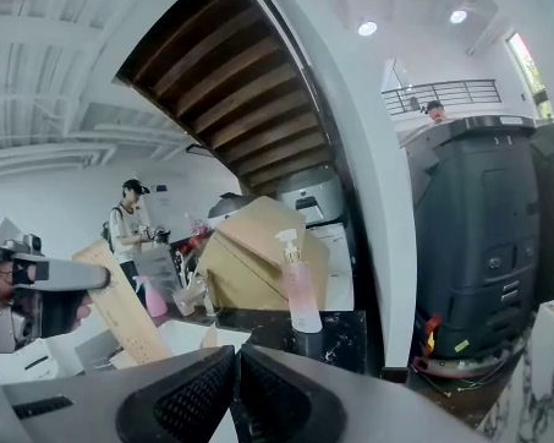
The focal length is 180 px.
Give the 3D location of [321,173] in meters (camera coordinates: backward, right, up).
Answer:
(-1.544, 0.364, 0.397)

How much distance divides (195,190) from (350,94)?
3.324 metres

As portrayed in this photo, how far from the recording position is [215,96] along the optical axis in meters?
1.616

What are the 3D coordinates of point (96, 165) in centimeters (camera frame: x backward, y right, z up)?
(-181.1, -241.5, 89.4)

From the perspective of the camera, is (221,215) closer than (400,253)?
No

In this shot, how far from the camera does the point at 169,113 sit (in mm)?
1593

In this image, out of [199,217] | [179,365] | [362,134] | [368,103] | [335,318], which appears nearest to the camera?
[179,365]

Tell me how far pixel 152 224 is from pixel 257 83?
236.5 cm

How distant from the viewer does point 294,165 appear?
2.564 meters

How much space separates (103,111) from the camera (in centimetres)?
141.9

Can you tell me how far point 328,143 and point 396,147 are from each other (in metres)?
1.819

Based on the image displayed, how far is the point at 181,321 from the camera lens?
1.982 ft

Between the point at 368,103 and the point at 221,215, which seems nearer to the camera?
the point at 368,103

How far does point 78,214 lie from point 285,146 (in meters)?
2.759

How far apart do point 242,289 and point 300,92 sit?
6.292 ft

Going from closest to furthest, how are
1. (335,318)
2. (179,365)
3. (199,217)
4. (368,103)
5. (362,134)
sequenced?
1. (179,365)
2. (335,318)
3. (368,103)
4. (362,134)
5. (199,217)

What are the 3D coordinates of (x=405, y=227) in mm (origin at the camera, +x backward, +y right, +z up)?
(-588, 435, -6)

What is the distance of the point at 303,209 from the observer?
1.506 meters

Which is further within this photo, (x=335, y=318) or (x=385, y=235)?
(x=385, y=235)

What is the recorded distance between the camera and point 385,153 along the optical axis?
0.582 metres

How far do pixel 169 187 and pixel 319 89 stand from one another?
2701mm

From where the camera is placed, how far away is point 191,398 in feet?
0.172

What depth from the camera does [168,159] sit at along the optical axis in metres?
2.960
